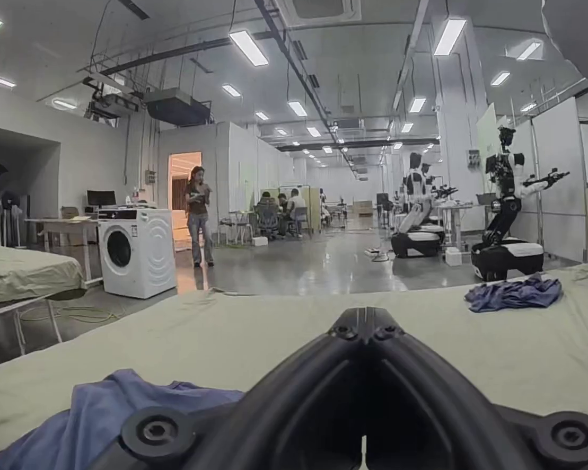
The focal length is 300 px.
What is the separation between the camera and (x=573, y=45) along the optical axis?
87.5 cm

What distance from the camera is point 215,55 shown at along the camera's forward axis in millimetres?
7277

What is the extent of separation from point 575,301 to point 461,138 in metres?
6.071

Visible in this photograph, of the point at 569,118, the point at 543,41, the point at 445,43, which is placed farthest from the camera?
the point at 543,41

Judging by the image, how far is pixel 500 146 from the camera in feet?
8.054

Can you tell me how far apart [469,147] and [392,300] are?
19.519 ft

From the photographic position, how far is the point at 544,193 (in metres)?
2.729

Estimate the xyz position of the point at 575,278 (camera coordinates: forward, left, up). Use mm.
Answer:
(840, -1095, -238)

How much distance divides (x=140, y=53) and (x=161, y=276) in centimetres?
704.8

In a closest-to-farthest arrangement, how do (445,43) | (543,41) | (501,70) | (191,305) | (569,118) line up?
(191,305) < (569,118) < (445,43) < (543,41) < (501,70)

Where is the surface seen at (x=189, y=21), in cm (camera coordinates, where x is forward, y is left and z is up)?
(569.1, 277.6, 476.9)

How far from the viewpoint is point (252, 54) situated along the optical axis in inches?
178.07

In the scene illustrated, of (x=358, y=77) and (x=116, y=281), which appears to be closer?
(x=116, y=281)

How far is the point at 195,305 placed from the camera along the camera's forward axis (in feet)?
3.852

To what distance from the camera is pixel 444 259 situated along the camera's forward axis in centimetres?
378.1

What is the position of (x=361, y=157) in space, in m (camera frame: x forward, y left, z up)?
(8.063, -1.872, 2.162)

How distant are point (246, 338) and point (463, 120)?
21.719 ft

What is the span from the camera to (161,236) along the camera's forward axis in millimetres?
2987

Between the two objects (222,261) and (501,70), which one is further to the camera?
(501,70)

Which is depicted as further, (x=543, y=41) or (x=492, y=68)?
(x=492, y=68)

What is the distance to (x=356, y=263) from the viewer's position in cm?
432.7

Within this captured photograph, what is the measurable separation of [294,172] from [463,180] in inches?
180.41

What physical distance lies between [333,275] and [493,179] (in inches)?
87.48
